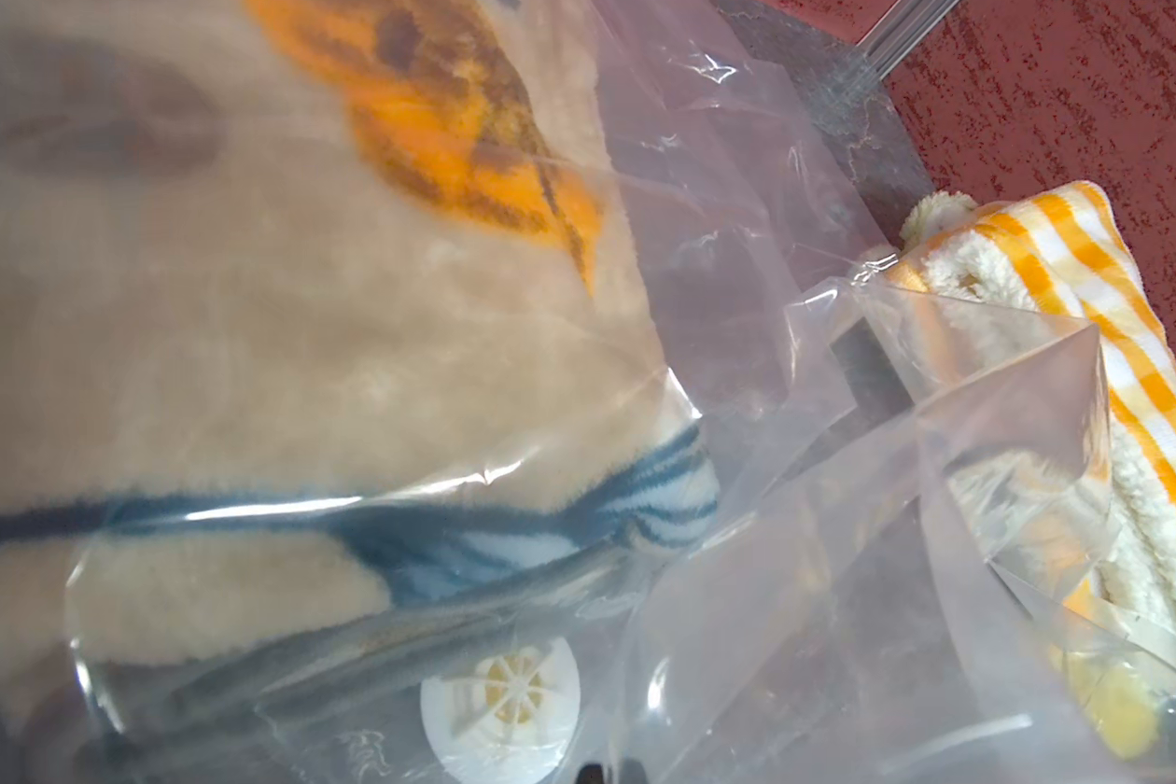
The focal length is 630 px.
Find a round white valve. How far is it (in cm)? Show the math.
Location: (501, 711)
Opposite edges: (432, 748), (579, 699)
Apparent size = √((579 − 432)² + (748 − 699)²) = 155 px
Real size ≈ 4.8 cm
Distance = focal length × real size / apparent size = 630 × 4.8 / 155 = 19.5 cm
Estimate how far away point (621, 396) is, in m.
0.155
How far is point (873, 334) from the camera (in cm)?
35.7
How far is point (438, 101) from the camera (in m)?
0.146
